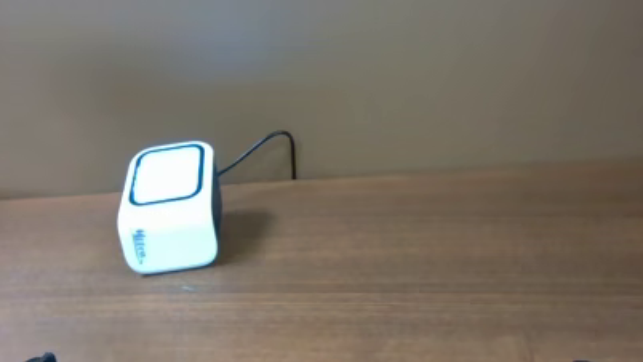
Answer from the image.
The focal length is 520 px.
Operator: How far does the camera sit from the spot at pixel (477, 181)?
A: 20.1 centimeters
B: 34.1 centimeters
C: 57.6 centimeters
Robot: C
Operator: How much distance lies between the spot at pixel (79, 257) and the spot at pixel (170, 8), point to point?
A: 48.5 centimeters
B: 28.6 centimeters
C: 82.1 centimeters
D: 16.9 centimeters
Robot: B
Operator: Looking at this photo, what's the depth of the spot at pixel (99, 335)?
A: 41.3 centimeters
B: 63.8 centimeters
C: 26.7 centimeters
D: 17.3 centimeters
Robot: A
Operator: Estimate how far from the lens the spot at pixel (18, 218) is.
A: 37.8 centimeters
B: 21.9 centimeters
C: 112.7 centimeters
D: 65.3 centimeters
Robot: D
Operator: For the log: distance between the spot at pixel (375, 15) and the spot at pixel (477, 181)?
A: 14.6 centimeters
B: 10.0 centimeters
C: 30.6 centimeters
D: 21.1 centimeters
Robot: D
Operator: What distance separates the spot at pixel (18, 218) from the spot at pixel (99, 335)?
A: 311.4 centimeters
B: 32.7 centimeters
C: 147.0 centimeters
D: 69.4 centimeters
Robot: B
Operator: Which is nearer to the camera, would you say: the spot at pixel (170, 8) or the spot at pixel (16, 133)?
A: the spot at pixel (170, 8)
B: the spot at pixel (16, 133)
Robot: A
